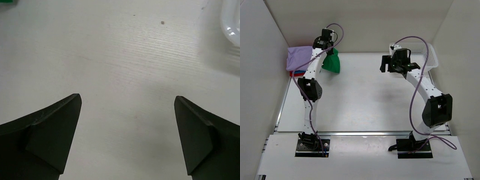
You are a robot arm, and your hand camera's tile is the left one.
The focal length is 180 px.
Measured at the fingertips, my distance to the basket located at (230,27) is 0.157 m.
